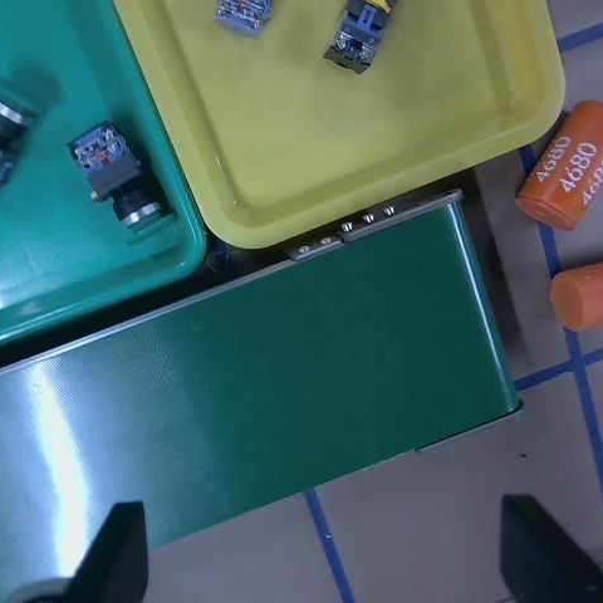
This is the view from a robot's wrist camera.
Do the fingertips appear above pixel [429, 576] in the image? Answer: yes
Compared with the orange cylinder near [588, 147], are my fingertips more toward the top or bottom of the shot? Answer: bottom
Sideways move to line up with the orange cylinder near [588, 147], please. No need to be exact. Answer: right by 20 centimeters
